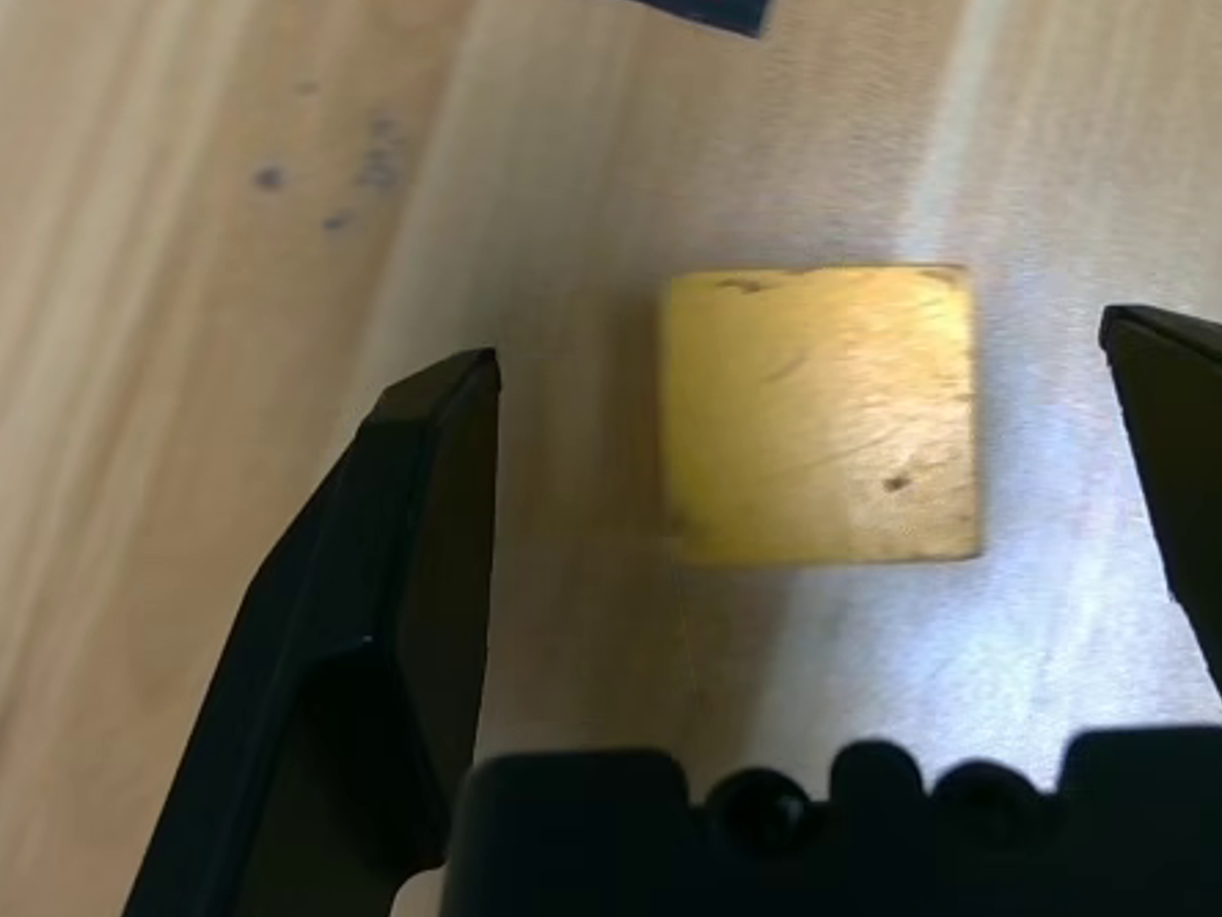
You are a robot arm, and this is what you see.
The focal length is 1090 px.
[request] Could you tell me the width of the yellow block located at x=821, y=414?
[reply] 4.2 centimetres
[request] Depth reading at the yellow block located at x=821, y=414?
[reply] 14.3 centimetres
